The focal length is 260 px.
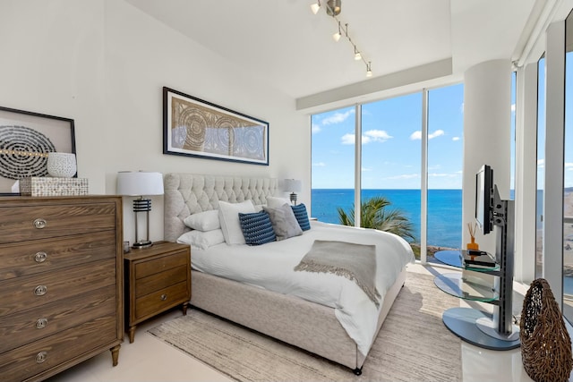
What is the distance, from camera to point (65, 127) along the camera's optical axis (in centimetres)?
196

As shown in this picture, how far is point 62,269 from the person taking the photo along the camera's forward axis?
148cm

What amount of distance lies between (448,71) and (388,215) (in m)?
2.30

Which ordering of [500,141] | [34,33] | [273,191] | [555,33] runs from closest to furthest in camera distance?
[34,33], [555,33], [500,141], [273,191]

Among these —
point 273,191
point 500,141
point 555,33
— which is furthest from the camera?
point 273,191

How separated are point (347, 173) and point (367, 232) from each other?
196 centimetres

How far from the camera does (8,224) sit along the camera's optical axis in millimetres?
1287

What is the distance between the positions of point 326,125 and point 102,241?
4415 mm

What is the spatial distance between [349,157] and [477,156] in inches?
82.7

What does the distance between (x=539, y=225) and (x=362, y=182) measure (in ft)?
7.86

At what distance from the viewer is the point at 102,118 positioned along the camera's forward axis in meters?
2.18

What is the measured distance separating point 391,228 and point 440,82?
234 centimetres

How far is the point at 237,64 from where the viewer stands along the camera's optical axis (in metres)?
3.63

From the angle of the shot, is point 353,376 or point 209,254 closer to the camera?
point 353,376

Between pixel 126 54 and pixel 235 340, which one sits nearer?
pixel 235 340

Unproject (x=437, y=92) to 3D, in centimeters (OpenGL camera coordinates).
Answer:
(231, 151, -401)

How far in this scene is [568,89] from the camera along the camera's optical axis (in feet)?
7.22

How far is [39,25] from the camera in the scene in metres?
1.85

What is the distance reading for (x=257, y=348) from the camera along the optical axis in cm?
193

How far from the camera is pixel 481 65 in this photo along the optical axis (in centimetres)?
307

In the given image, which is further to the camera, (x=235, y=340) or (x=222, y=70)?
(x=222, y=70)

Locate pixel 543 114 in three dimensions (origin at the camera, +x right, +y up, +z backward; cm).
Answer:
(237, 70, -241)

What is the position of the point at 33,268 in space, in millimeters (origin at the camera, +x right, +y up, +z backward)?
(-1329, -409, -1375)
